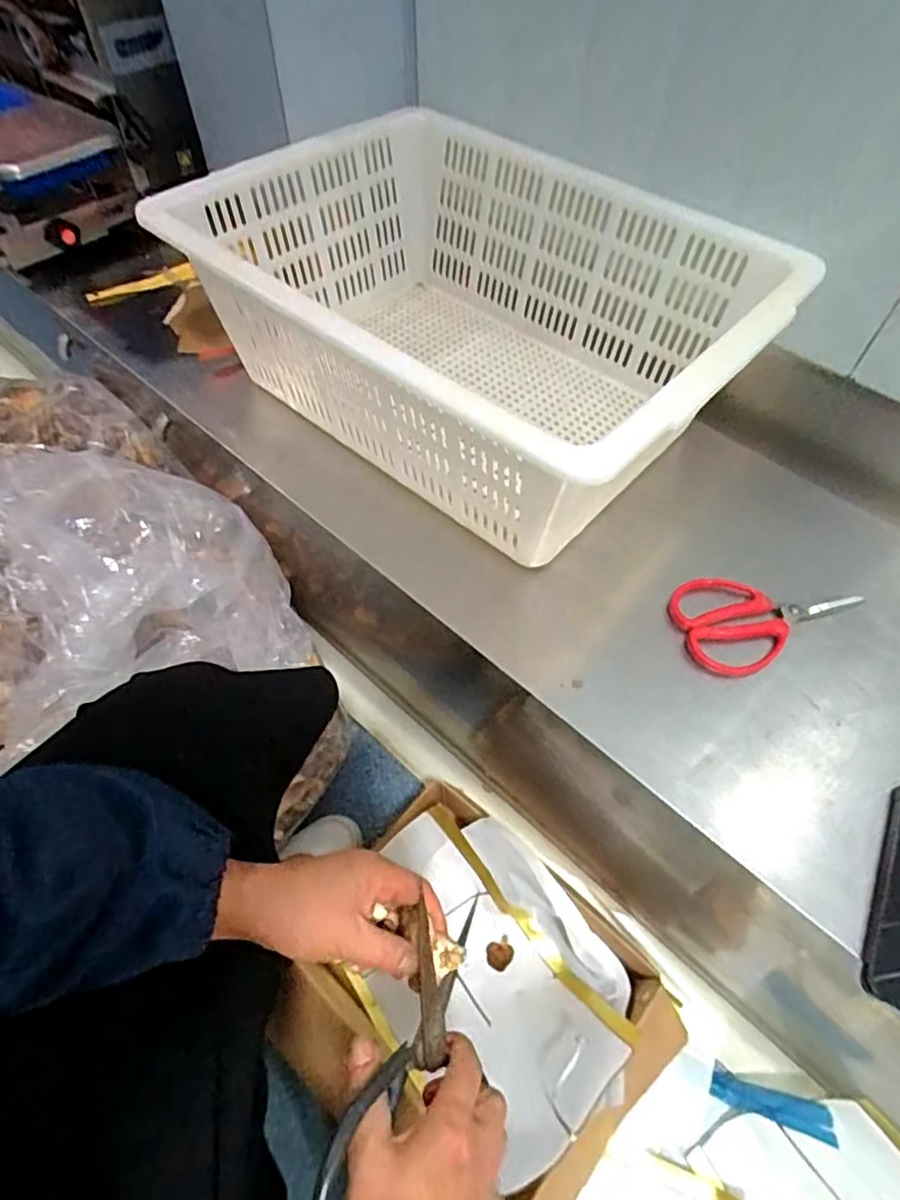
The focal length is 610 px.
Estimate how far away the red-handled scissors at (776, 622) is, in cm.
55.8
